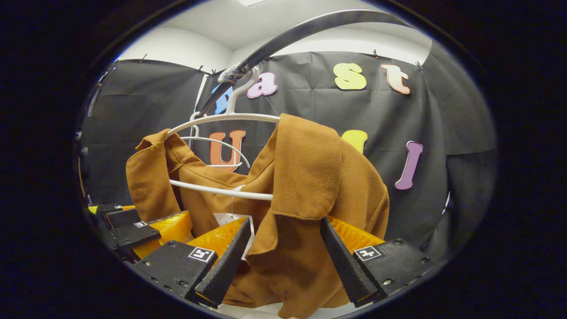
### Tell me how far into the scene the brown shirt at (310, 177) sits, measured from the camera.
118 mm

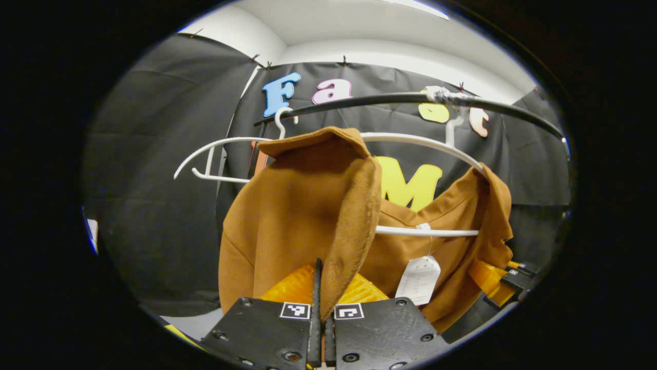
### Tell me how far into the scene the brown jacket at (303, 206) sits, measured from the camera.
110 mm

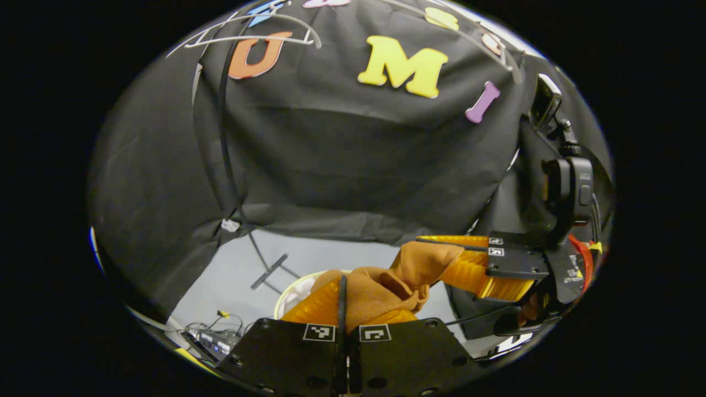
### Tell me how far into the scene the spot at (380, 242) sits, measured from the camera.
1099 mm

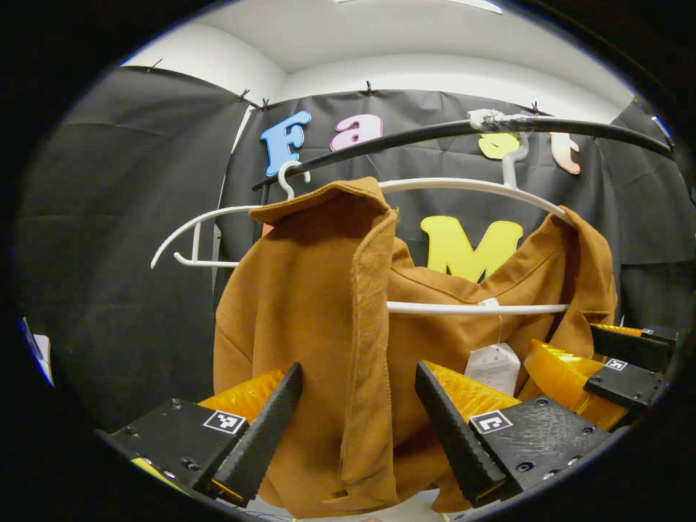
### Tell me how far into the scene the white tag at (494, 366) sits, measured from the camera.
133 mm

